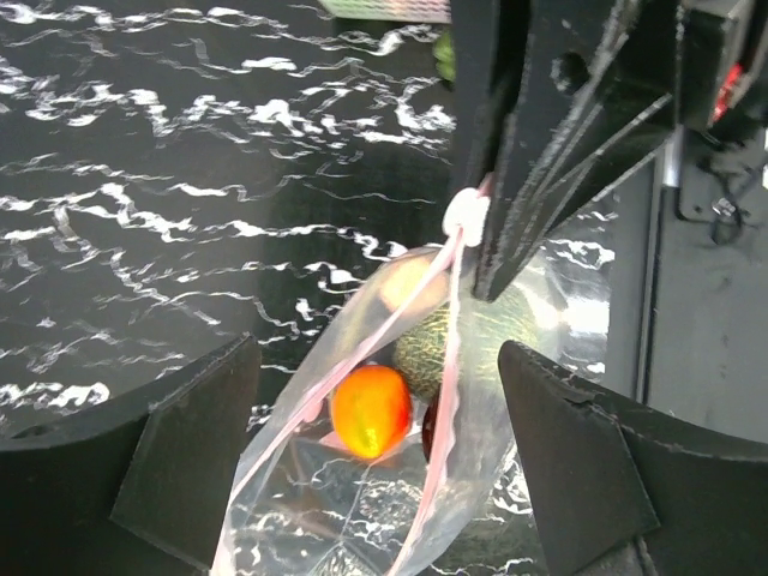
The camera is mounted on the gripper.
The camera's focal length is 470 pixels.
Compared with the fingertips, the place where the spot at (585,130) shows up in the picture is higher.
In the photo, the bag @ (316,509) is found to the left of the gripper.
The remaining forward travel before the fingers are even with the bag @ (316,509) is 0.049 m.
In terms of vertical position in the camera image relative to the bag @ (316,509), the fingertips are further up.
